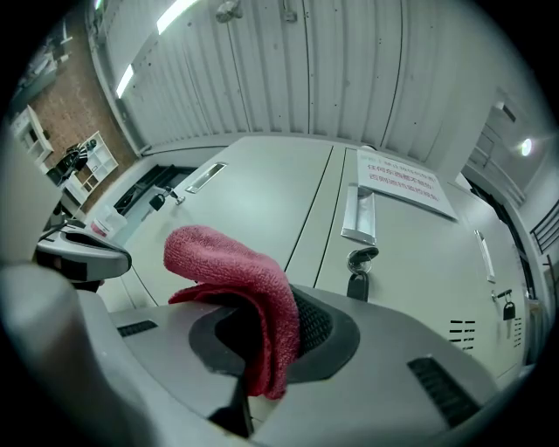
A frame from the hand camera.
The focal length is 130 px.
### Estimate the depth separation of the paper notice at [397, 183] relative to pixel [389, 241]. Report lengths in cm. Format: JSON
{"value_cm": 5.8}

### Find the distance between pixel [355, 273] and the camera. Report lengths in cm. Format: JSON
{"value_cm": 11.1}

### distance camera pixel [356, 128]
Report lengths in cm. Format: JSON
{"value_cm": 95.9}

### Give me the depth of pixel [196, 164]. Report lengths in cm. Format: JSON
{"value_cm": 192.8}

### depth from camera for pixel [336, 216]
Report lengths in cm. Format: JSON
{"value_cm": 16.0}

